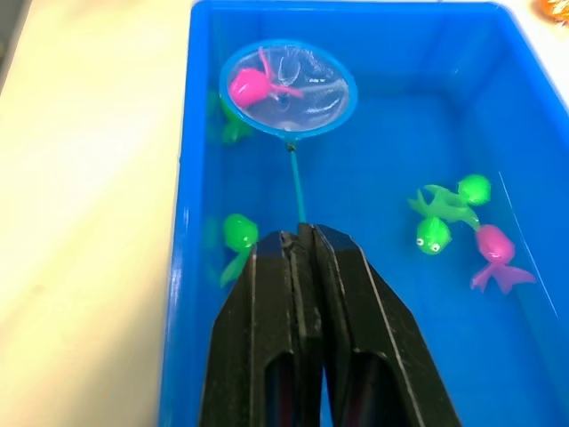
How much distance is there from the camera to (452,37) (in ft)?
0.755

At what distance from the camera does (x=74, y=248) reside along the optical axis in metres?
0.208

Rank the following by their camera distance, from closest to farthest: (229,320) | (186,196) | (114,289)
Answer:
(229,320), (186,196), (114,289)

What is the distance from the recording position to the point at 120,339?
186 millimetres

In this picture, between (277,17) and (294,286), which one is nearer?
(294,286)

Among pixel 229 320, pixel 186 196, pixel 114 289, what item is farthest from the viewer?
pixel 114 289

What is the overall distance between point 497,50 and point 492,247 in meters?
0.132

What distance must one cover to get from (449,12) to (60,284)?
0.287 meters

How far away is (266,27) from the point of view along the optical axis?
213 mm

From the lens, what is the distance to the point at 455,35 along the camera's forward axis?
0.229m

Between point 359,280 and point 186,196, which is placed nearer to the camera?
point 359,280

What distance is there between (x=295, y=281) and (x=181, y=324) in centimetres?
6.8

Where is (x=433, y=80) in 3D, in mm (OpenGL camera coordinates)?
(111, 97, -257)

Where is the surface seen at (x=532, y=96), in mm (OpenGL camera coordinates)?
(148, 68, -204)

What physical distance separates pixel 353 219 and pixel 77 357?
16.7cm

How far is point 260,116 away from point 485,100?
16.5 cm

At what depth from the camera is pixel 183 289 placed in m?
0.125

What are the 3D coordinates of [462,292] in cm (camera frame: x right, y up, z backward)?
(9.7, -4.4, -18.7)

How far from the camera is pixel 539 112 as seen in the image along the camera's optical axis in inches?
7.85

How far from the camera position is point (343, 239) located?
3.09 inches

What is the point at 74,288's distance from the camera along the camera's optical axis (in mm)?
197

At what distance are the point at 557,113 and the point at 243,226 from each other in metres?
0.183

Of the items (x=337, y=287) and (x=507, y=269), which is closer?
(x=337, y=287)
